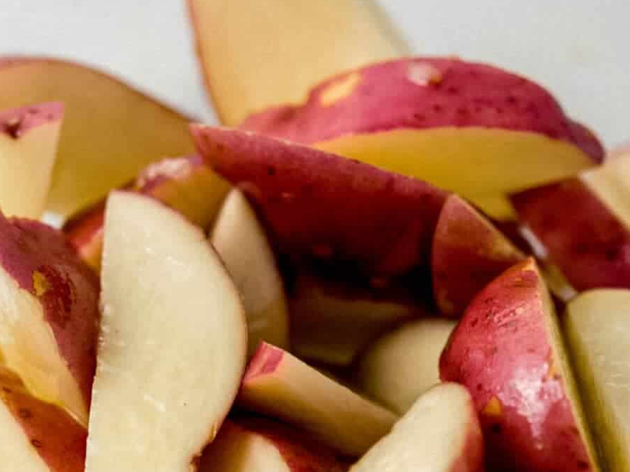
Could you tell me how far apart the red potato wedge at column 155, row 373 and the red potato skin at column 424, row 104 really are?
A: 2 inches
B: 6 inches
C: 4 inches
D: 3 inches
D
